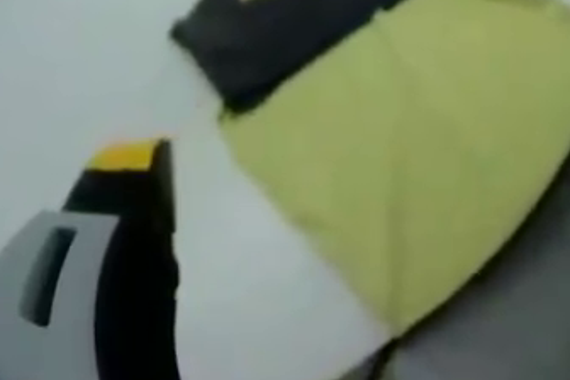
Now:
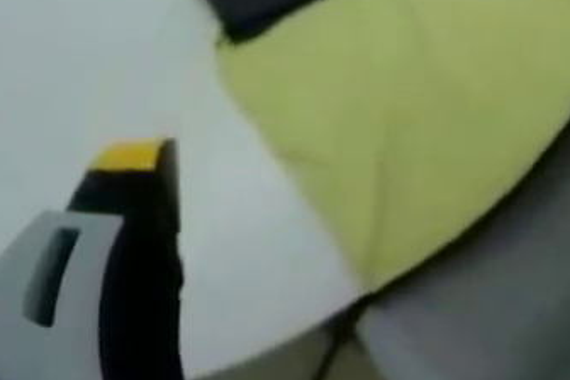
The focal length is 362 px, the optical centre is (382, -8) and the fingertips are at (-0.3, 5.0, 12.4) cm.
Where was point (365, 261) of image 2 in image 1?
[388, 309]
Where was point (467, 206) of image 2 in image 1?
[481, 243]
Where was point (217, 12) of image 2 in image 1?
[216, 85]
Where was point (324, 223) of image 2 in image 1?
[344, 278]
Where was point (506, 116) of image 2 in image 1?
[508, 155]
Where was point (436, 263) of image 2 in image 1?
[460, 299]
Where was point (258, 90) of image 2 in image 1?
[264, 158]
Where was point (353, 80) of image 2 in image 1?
[355, 139]
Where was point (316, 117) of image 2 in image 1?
[323, 180]
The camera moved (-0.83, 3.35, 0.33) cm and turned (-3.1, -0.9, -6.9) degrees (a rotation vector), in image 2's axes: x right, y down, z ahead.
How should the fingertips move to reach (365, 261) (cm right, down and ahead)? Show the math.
Same point in image 1: (388, 309)
Lens distortion: too large to triangulate
Depth ~ 18.1 cm
Right of the camera ~ -1.1 cm
Down from the camera ~ 17.0 cm
From the fingertips = (right, down, depth) - fingertips = (-1.1, 17.0, 18.1) - (-0.3, 5.0, 12.4) = (-0.8, 12.0, 5.7) cm
Would the fingertips close on that exact spot? no
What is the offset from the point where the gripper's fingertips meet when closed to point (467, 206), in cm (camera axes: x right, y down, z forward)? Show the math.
Same point in image 1: (481, 243)
Lens distortion: too large to triangulate
Depth ~ 21.2 cm
Right of the camera ~ 5.8 cm
Down from the camera ~ 14.7 cm
From the fingertips = (right, down, depth) - fingertips = (5.8, 14.7, 21.2) - (-0.3, 5.0, 12.4) = (6.1, 9.7, 8.8) cm
Would the fingertips close on that exact spot? no
